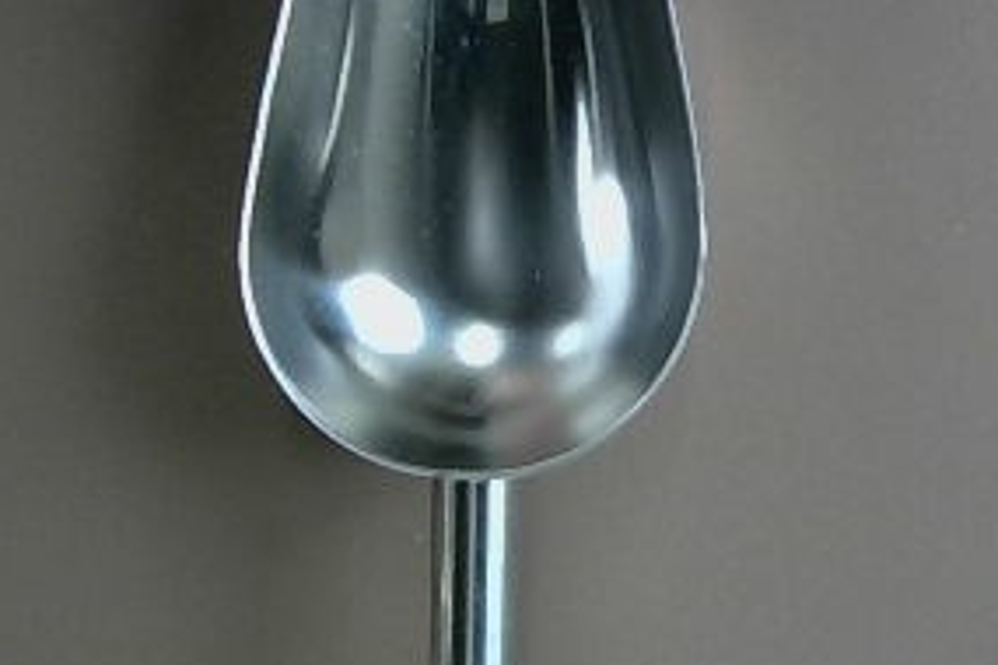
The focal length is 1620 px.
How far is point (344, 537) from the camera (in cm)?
39.5
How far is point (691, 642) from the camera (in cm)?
40.0
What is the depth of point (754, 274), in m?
0.383
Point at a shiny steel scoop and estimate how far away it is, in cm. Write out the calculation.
Position in the image: (474, 218)
Opposite edges: (264, 353), (674, 353)
Size in the image = 674 − 264 = 410 px
Real size ≈ 8.6 cm
Depth = focal length × real size ÷ size in the image = 1620 × 8.6 ÷ 410 = 34.0 cm
